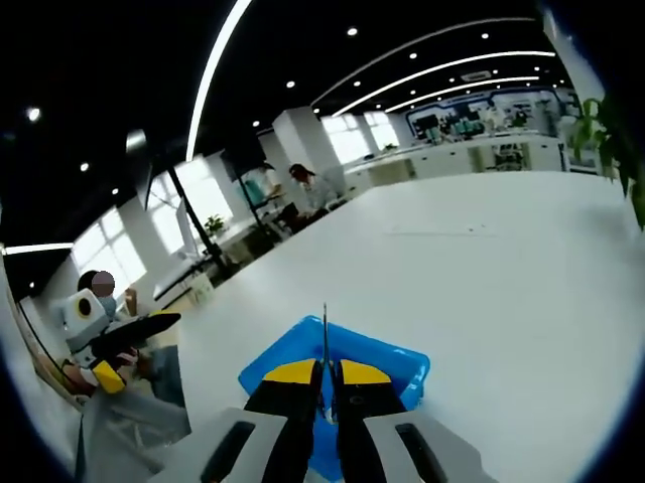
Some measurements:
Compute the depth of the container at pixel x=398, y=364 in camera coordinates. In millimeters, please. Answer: around 164 mm
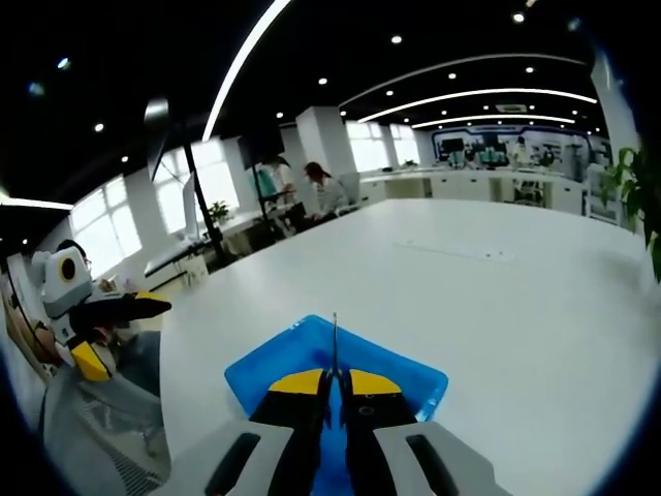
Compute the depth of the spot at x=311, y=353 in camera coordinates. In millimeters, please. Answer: around 241 mm
